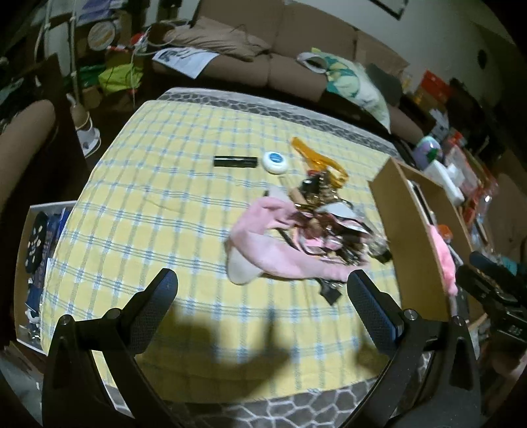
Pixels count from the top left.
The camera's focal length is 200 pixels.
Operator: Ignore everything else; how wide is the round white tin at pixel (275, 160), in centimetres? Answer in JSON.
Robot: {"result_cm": 4.6}
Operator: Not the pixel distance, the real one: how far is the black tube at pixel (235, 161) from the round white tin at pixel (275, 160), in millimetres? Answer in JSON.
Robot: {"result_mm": 68}
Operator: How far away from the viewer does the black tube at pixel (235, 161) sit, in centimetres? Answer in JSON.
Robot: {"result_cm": 31.6}
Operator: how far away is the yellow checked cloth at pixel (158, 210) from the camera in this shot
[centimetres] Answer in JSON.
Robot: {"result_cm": 24.1}
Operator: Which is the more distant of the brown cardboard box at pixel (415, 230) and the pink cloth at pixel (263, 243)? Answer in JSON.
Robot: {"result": "brown cardboard box"}
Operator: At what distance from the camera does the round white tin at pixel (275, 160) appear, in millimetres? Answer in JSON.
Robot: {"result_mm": 338}
